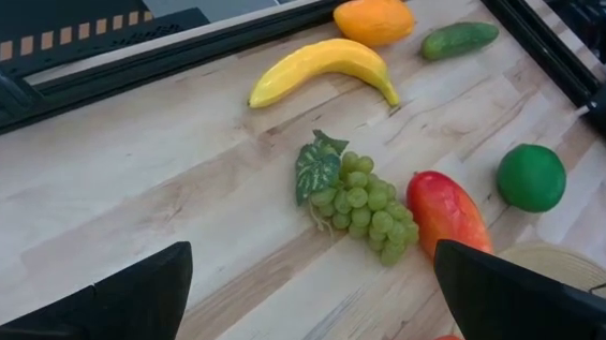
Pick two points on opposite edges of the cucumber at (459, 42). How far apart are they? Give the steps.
Actual size ≈ 4.7 cm
Endpoints: (455, 22), (462, 55)
Size in the image = √((462 - 455)² + (55 - 22)²) = 34 px
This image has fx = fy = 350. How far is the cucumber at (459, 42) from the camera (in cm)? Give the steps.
Depth = focal length · actual size / size in the image = 350 · 4.7 / 34 = 48.4 cm
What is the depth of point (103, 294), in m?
0.070
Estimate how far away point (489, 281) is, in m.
0.082
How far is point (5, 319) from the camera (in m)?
0.229
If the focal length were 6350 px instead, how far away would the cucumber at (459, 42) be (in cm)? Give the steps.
Depth = focal length · actual size / size in the image = 6350 · 4.7 / 34 = 877.8 cm
